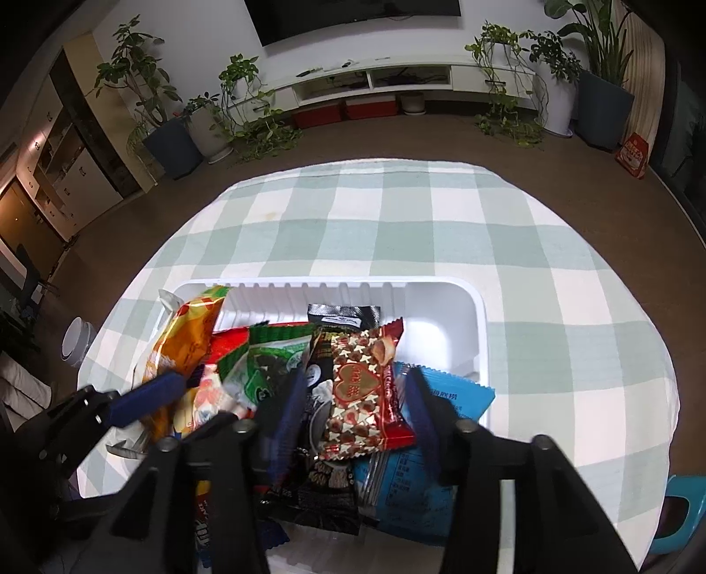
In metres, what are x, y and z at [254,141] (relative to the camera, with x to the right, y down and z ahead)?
(-0.688, -1.140, 1.537)

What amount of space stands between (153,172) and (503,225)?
287.0cm

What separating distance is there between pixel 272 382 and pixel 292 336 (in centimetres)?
2.6

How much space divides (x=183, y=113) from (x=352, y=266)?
2083 millimetres

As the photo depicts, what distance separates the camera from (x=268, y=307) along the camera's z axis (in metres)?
0.210

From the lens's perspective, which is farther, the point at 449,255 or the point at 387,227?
the point at 387,227

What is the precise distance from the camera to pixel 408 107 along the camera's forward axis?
136.4 cm

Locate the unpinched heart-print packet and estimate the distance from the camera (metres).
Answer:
(362, 394), 0.118 metres

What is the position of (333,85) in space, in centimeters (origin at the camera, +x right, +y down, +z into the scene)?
(-13.3, -144.2, 134.0)

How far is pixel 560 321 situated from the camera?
0.514 ft

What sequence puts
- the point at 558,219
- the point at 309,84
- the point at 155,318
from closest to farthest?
the point at 558,219, the point at 155,318, the point at 309,84

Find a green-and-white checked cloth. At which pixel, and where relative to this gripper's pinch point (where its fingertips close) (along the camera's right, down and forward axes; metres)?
(441, 230), offset (0.075, -0.103, 0.094)

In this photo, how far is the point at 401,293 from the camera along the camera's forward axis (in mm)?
179

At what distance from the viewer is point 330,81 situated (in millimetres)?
1311

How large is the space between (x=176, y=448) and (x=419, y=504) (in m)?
0.110

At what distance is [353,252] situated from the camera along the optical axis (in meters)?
0.231

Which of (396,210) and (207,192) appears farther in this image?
(207,192)

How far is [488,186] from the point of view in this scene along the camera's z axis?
0.243m

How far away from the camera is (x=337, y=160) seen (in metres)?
1.229
